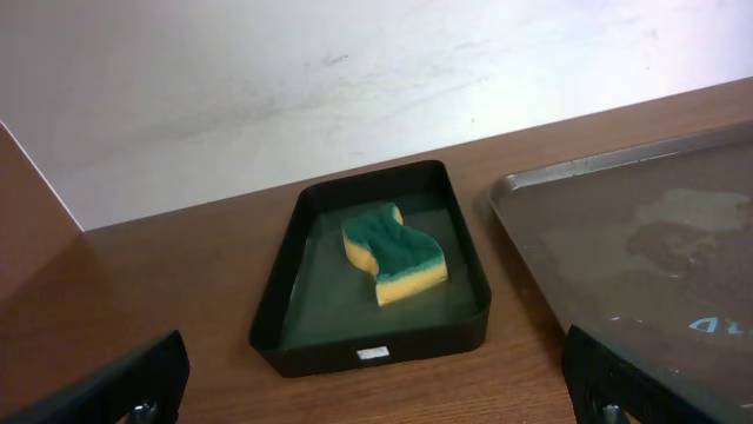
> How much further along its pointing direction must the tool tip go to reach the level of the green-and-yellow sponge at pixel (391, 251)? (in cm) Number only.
23.5
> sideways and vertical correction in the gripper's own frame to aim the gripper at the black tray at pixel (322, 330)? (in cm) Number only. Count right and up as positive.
[-4.8, -16.5]
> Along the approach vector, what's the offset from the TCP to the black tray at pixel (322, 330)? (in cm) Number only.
18.2
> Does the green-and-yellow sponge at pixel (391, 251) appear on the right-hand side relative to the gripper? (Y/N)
Y
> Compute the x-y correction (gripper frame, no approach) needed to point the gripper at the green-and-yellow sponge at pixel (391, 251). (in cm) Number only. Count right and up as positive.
[1.2, -11.7]
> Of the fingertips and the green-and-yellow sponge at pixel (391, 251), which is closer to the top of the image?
the green-and-yellow sponge at pixel (391, 251)
